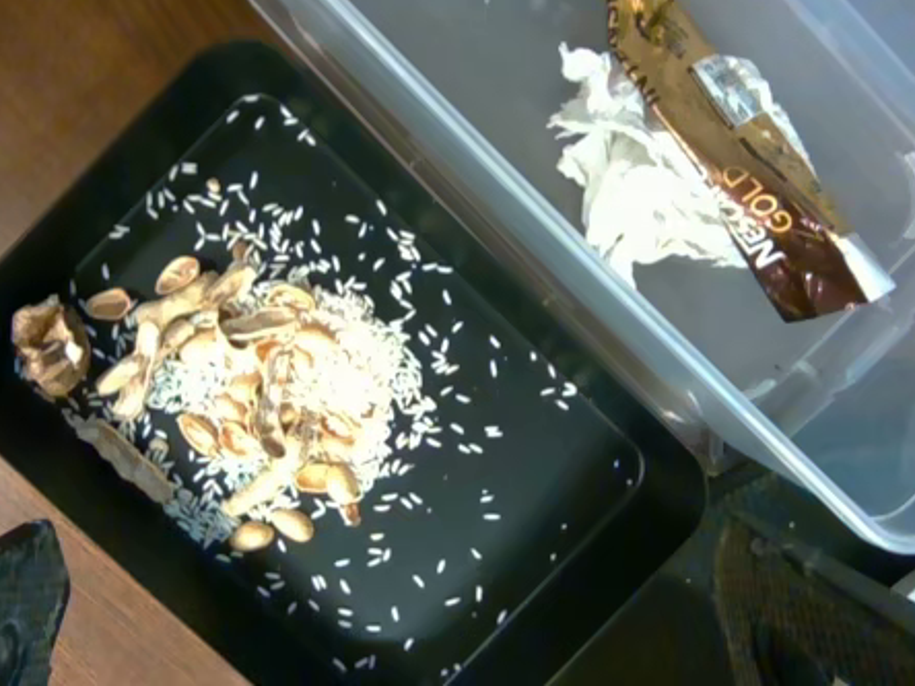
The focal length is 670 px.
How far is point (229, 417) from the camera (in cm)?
29.1
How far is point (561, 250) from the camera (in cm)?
21.6
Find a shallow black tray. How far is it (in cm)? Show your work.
Location: (588, 472)
Opposite edges: (154, 593), (486, 251)
Span in the image = sqrt((486 - 154)**2 + (593 - 251)**2) = 477 px
True span ~ 19.6 cm
Depth = focal length * true span / span in the image = 670 * 19.6 / 477 = 27.5 cm
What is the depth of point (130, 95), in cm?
29.4
